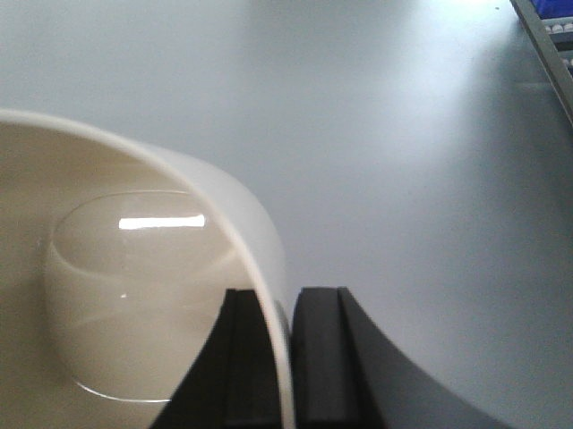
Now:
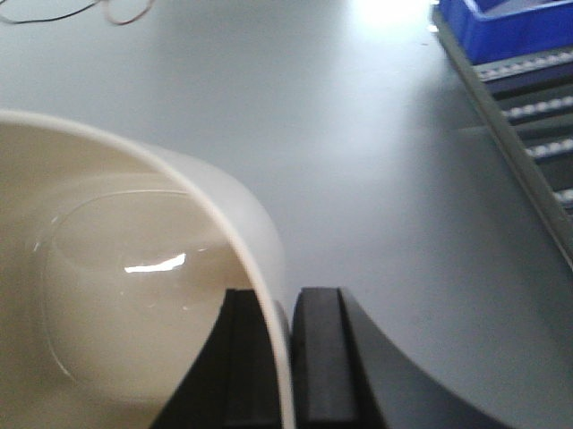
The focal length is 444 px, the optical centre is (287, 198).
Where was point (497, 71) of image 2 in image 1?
[563, 26]
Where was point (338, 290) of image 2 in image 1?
on the gripper
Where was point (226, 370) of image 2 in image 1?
on the gripper
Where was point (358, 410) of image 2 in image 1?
on the gripper
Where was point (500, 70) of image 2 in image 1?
[566, 25]
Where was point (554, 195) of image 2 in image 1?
out of view
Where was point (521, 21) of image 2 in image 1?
out of view
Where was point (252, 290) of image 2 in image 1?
on the gripper
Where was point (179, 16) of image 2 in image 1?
out of view
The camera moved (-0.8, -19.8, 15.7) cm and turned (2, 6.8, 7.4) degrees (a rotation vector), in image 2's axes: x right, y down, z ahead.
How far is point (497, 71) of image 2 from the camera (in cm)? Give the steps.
In image 1: (563, 26)
Lens distortion: small
With the camera's turn undone = (563, 26) rotated by (-2, -6.8, -7.4) degrees = (471, 25)
Disparity in y = 25 - 71 = -46 px
Pixels from centre = 25 - 198 = -173 px
Depth = (focal length * move down - pixels from centre * move ahead) / disparity = (444 * (-19.8) - (-173) * 15.7) / (-46) = (-8791.2 - (-2716.1)) / (-46) = -6075.1 / (-46) = 132.1 cm
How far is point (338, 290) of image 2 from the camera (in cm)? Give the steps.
In image 1: it moves with the camera, so can't triangulate
Estimated depth ~ 11.1 cm
